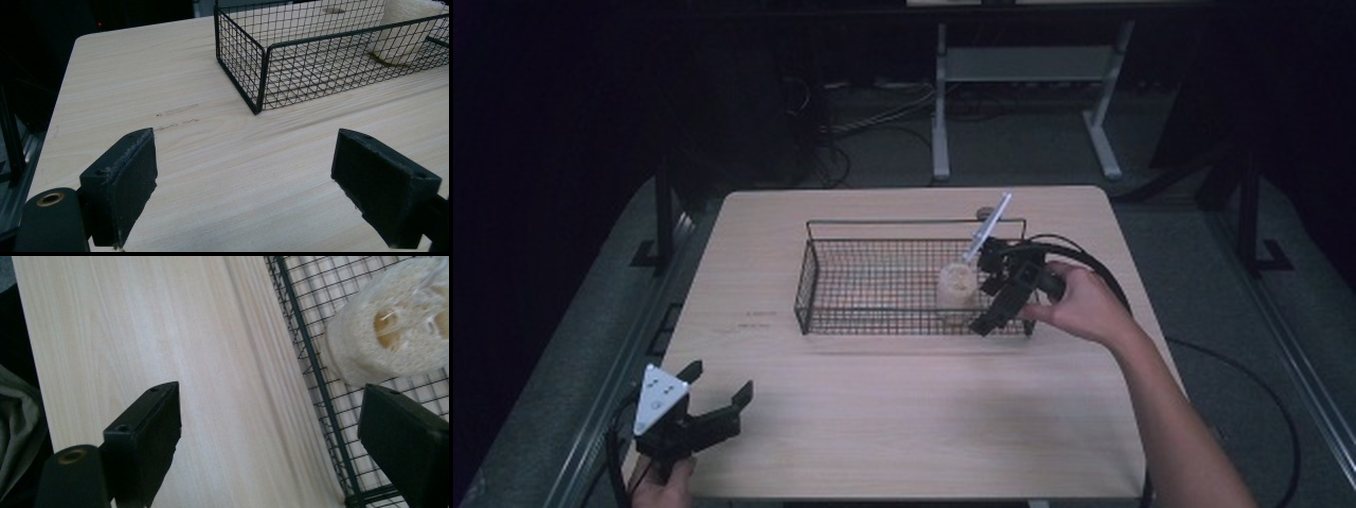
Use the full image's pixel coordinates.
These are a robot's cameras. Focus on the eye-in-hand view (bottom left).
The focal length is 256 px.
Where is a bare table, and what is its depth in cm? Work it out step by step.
Location: (143, 325)
Opposite edges: (46, 406), (293, 351)
Apparent size = sqrt((293 - 46)^2 + (406 - 351)^2) = 253 px
Physical size ≈ 23.8 cm
Distance = focal length * physical size / apparent size = 256 * 23.8 / 253 = 24.1 cm
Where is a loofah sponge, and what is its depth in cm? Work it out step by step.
Location: (403, 319)
Opposite edges: (373, 278), (426, 373)
Apparent size = sqrt((426 - 373)^2 + (373 - 278)^2) = 109 px
Physical size ≈ 5.9 cm
Distance = focal length * physical size / apparent size = 256 * 5.9 / 109 = 13.9 cm
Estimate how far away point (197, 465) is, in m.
0.221
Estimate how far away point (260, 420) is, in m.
0.218
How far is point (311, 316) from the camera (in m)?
0.221
